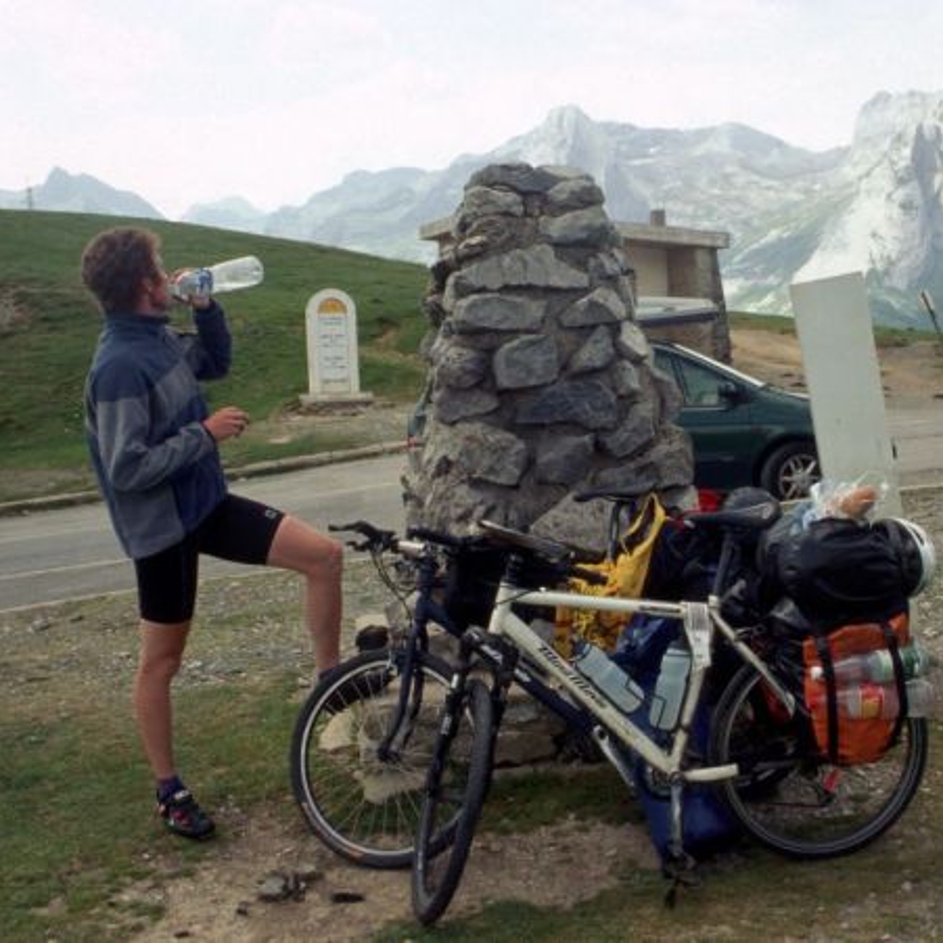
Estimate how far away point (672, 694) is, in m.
3.828
